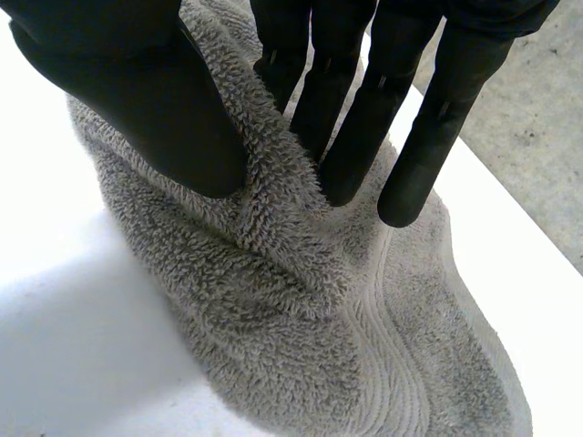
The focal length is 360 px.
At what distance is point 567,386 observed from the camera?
28.6cm

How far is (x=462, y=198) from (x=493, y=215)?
7.2cm

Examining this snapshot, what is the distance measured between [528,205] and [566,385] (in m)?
0.353

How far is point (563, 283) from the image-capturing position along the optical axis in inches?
17.77

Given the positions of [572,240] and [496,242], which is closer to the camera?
[496,242]

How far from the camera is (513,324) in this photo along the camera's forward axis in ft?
0.972

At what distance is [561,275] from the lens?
0.469 metres

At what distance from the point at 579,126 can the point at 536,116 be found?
0.179 ft

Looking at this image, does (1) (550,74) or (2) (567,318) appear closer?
(2) (567,318)

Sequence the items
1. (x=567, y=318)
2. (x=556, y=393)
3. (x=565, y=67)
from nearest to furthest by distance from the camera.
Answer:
(x=556, y=393), (x=567, y=318), (x=565, y=67)

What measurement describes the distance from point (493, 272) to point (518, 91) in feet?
1.167

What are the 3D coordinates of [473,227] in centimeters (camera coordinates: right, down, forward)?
(19.5, 1.2, 37.6)

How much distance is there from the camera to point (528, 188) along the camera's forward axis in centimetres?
55.7

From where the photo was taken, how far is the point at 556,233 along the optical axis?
0.546 metres

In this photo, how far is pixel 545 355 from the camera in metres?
0.296

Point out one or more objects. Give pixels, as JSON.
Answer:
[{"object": "towel", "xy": [300, 346]}]

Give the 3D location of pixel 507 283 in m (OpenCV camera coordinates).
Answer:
(0.210, 0.065, 0.341)

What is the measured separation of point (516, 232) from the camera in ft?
1.515
